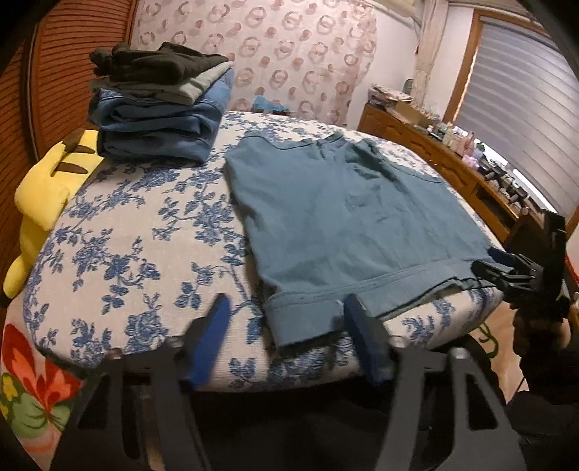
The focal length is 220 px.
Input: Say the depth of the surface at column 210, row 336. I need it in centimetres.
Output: 8.5 centimetres
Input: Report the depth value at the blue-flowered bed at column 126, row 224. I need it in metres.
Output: 0.146 metres
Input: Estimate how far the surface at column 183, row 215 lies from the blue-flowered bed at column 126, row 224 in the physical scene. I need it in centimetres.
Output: 5.0 centimetres
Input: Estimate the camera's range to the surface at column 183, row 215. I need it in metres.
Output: 0.167 metres
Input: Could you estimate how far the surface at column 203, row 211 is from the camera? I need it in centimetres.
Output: 17.6 centimetres
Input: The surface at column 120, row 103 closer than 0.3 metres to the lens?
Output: yes
